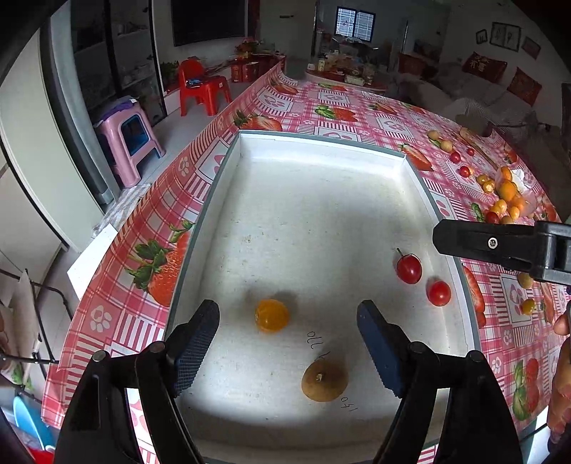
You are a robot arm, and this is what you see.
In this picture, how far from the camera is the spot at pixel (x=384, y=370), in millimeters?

I'd say 72 millimetres.

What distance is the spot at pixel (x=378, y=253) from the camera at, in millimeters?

It's 181 millimetres away.

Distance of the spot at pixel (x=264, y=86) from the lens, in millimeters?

Roughly 380 millimetres.

